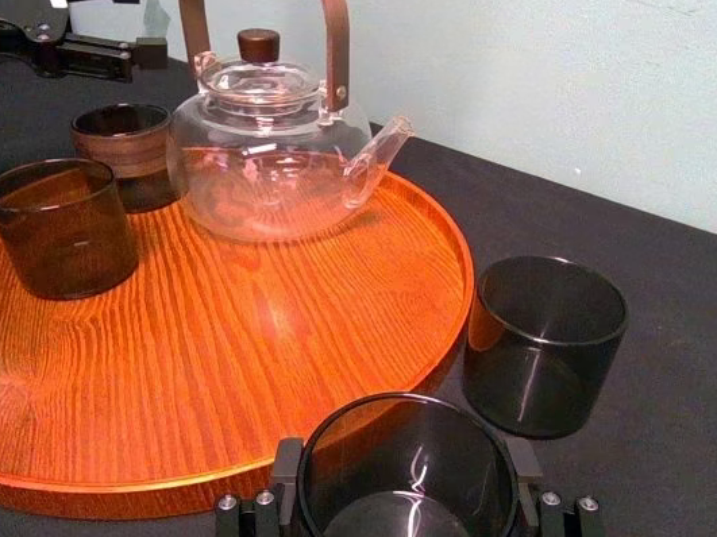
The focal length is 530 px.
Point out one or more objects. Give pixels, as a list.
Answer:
- dark smoked glass (407, 483)

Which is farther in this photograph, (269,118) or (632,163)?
(632,163)

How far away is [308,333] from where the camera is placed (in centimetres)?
28.9

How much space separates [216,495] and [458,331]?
13.9cm

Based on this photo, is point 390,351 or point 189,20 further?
point 189,20

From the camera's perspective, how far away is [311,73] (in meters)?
0.358

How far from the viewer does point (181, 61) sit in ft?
2.564

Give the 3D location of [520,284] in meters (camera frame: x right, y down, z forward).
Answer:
(0.080, 0.008, 0.259)

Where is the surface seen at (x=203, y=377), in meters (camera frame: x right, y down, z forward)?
(-0.076, 0.054, 0.262)

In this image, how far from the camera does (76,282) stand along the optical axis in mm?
307

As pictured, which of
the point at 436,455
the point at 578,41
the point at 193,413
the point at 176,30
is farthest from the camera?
the point at 176,30

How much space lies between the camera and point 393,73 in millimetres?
544

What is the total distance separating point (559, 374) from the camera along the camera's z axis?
21.3 centimetres

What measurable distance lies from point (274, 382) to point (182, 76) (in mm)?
579

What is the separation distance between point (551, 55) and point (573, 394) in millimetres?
317

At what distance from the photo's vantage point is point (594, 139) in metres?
0.435

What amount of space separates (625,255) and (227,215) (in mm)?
272

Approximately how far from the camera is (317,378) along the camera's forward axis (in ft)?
0.860
